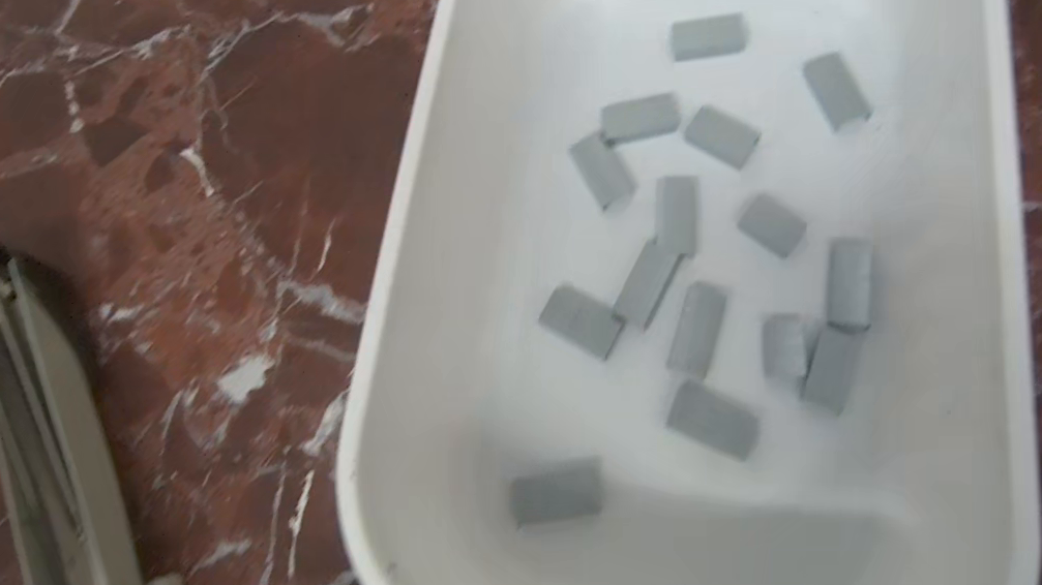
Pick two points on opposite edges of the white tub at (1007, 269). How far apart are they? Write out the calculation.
True size ≈ 16.5 cm
Edge pixels: (372, 288), (1027, 279)
Size in pixels = √((1027 - 372)² + (288 - 279)²) = 655 px
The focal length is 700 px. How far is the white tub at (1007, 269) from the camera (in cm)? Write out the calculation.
Depth = focal length · true size / size in pixels = 700 · 16.5 / 655 = 17.6 cm
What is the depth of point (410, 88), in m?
0.293
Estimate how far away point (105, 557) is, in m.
0.223
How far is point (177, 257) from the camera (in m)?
0.284
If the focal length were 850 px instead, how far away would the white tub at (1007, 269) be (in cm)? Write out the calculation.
Depth = focal length · true size / size in pixels = 850 · 16.5 / 655 = 21.4 cm
